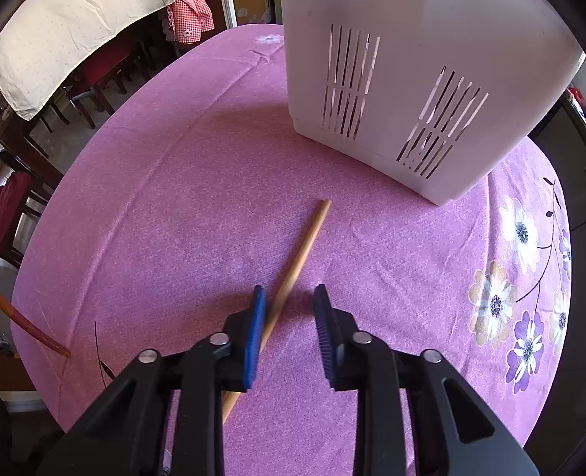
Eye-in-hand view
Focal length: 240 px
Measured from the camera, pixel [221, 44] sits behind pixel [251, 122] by 2.5 inches.
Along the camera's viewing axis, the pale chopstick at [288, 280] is 5.1 inches out.
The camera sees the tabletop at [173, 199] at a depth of 5.9 inches.
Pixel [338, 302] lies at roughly 5.0 inches from the camera.
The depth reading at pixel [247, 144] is 6.5 inches.
